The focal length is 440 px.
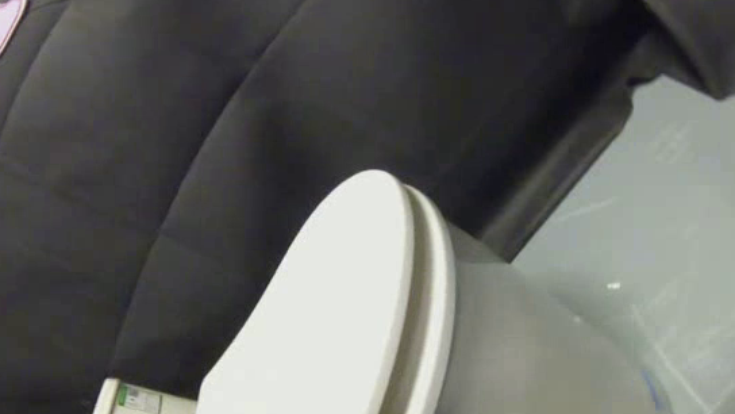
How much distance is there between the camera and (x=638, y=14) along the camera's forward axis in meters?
0.687

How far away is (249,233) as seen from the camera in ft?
2.361

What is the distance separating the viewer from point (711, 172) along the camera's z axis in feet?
1.699

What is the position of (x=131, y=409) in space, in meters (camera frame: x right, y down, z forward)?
(-0.327, 0.285, 0.473)

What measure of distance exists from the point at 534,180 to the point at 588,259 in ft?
0.670

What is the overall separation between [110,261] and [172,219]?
0.152 m

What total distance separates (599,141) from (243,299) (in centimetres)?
73.2

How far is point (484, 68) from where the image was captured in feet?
2.275

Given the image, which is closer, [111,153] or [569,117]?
[111,153]

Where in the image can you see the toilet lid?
[308,364]

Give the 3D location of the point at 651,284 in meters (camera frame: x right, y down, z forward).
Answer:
(0.385, 0.102, 0.505)

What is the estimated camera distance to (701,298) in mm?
425

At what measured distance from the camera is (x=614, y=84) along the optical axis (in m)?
0.738

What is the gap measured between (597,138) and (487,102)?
235 millimetres

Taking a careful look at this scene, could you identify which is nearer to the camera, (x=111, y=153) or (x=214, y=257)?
(x=111, y=153)

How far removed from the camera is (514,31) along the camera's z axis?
2.217 ft

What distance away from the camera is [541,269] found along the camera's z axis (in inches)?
28.13

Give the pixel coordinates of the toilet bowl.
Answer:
(537,405)
